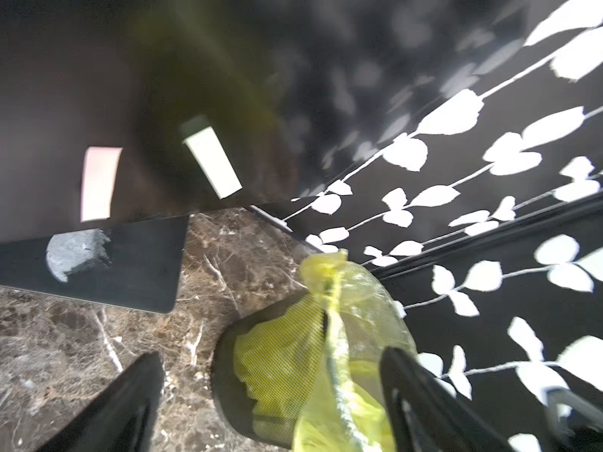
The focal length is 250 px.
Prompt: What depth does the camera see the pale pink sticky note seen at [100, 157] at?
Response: 18.0 cm

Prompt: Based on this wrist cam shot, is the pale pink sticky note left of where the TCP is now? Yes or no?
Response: Yes

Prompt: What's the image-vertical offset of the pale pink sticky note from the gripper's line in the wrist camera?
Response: 4.4 cm up

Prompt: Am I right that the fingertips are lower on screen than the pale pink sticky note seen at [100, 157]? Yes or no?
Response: Yes

